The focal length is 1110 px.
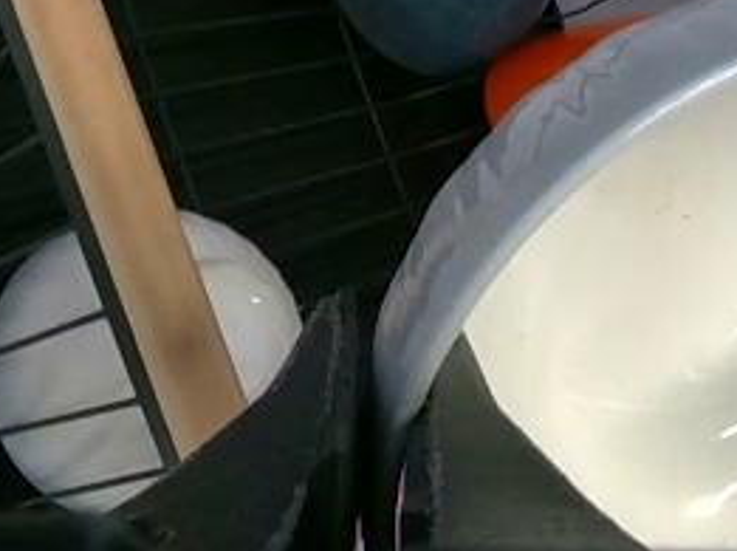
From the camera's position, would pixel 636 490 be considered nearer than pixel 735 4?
No

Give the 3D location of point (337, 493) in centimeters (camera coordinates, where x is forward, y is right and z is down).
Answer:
(8.6, -0.2, 1.6)

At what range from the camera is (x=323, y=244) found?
1.749 ft

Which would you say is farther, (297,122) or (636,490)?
(297,122)

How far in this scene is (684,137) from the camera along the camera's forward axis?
0.148 metres

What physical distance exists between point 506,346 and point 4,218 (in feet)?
1.082

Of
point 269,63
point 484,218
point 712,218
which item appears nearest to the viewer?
point 484,218

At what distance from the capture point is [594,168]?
10.3 centimetres

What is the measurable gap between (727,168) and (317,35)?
0.422 meters

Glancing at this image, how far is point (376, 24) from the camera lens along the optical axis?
527mm

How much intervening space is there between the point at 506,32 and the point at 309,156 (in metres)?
0.115

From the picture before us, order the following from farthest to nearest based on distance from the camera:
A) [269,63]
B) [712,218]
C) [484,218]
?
[269,63], [712,218], [484,218]

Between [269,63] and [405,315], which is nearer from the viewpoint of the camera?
[405,315]

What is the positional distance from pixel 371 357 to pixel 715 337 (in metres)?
0.072

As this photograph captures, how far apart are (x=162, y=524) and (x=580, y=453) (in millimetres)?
103

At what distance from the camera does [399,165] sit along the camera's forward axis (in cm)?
56.7

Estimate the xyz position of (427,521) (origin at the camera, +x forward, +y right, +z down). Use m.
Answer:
(0.080, 0.004, 0.017)

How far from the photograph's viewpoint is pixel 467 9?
0.516 m

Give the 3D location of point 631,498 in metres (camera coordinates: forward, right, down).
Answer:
(0.173, 0.041, 0.035)

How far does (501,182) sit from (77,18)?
166mm

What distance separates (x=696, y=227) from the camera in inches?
6.26

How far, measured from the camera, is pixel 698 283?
16.6cm

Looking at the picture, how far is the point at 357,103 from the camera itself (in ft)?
1.834
